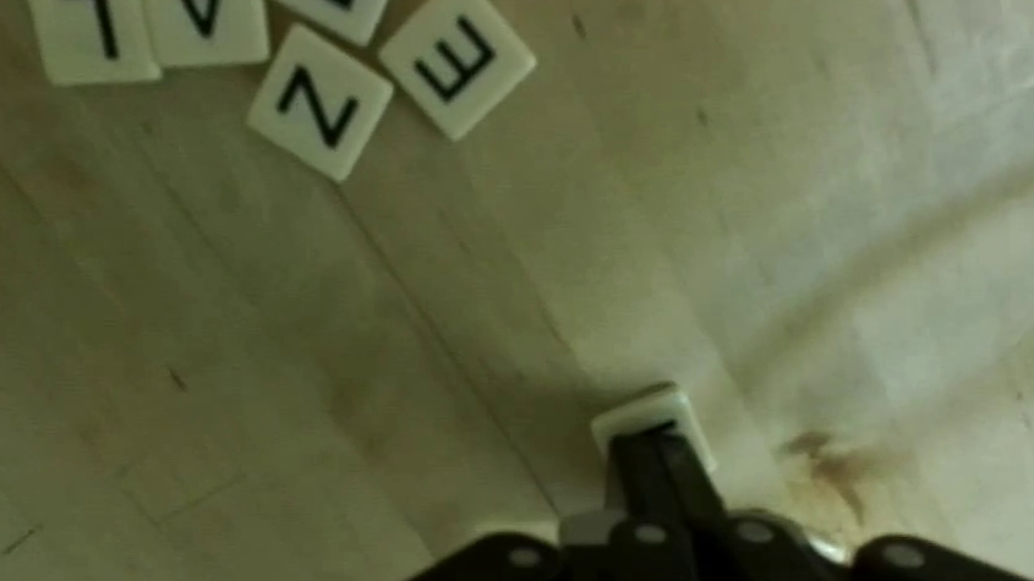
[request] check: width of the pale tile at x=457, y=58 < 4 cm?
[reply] yes
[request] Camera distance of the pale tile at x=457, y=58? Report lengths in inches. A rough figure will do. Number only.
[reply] 6
